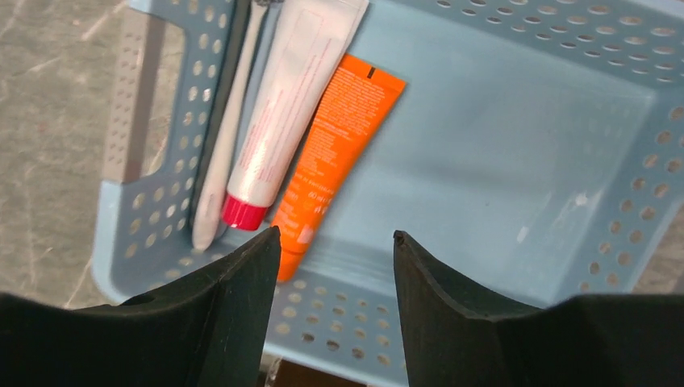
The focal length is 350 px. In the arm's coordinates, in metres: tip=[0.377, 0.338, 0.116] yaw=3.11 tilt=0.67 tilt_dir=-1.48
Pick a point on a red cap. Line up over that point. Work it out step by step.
Red cap: pixel (244, 214)
Spot straight below the gripper: (353, 189)
Gap right in the picture ≈ -0.068 m
Gap up in the picture ≈ -0.011 m
Picture right, in the arm's axes = (cos(yaw), sin(yaw)) = (cos(3.11), sin(3.11)) = (-1.000, 0.032)
Picture up, in the arm's axes = (-sin(yaw), cos(yaw)) = (-0.032, -1.000)
Move = gap right · picture right + gap up · picture up = -0.068 · (-1.000, 0.032) + (-0.011) · (-0.032, -1.000) = (0.068, 0.009) m
Goal = tip + move = (0.377, 0.338) + (0.068, 0.009) = (0.445, 0.347) m
Length of the move = √(0.068² + 0.009²) = 0.069 m
Already lined up (within 0.02 m)? 0.069 ≥ 0.02, so no
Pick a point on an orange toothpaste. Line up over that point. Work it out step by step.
Orange toothpaste: pixel (339, 153)
Spot straight below the gripper: (353, 189)
Gap right in the picture ≈ -0.008 m
Gap up in the picture ≈ 0.027 m
Picture right, in the arm's axes = (cos(yaw), sin(yaw)) = (cos(3.11), sin(3.11)) = (-1.000, 0.032)
Picture up, in the arm's axes = (-sin(yaw), cos(yaw)) = (-0.032, -1.000)
Move = gap right · picture right + gap up · picture up = -0.008 · (-1.000, 0.032) + 0.027 · (-0.032, -1.000) = (0.007, -0.027) m
Goal = tip + move = (0.377, 0.338) + (0.007, -0.027) = (0.384, 0.311) m
Length of the move = √(0.007² + (-0.027)²) = 0.028 m
Already lined up (within 0.02 m)? 0.028 ≥ 0.02, so no
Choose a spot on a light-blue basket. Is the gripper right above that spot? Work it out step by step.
Light-blue basket: pixel (500, 121)
Spot straight below the gripper: (353, 189)
Gap right in the picture ≈ 0.096 m
Gap up in the picture ≈ 0.047 m
Picture right, in the arm's axes = (cos(yaw), sin(yaw)) = (cos(3.11), sin(3.11)) = (-1.000, 0.032)
Picture up, in the arm's axes = (-sin(yaw), cos(yaw)) = (-0.032, -1.000)
Move = gap right · picture right + gap up · picture up = 0.096 · (-1.000, 0.032) + 0.047 · (-0.032, -1.000) = (-0.098, -0.044) m
Goal = tip + move = (0.377, 0.338) + (-0.098, -0.044) = (0.279, 0.294) m
Length of the move = √((-0.098)² + (-0.044)²) = 0.107 m
Lined up (within 0.02 m)? 0.107 ≥ 0.02, so no
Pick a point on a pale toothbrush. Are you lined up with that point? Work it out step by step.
Pale toothbrush: pixel (226, 137)
Spot straight below the gripper: (353, 189)
Gap right in the picture ≈ -0.080 m
Gap up in the picture ≈ 0.036 m
Picture right, in the arm's axes = (cos(yaw), sin(yaw)) = (cos(3.11), sin(3.11)) = (-1.000, 0.032)
Picture up, in the arm's axes = (-sin(yaw), cos(yaw)) = (-0.032, -1.000)
Move = gap right · picture right + gap up · picture up = -0.080 · (-1.000, 0.032) + 0.036 · (-0.032, -1.000) = (0.079, -0.039) m
Goal = tip + move = (0.377, 0.338) + (0.079, -0.039) = (0.456, 0.299) m
Length of the move = √(0.079² + (-0.039)²) = 0.088 m
Lined up (within 0.02 m)? 0.088 ≥ 0.02, so no
